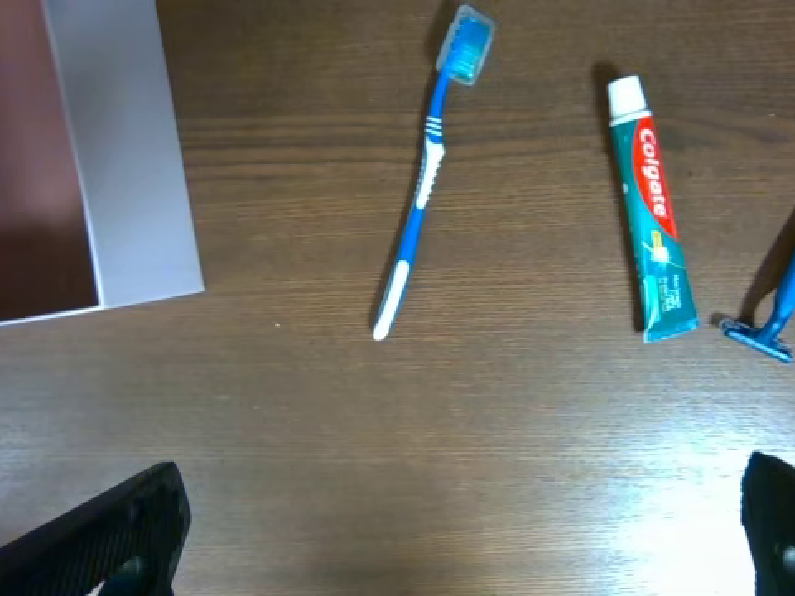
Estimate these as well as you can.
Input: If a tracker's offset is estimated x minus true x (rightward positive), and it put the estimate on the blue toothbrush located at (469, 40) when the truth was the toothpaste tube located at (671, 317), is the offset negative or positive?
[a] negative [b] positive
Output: [a]
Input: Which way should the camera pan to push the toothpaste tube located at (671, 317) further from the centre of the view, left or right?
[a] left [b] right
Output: [a]
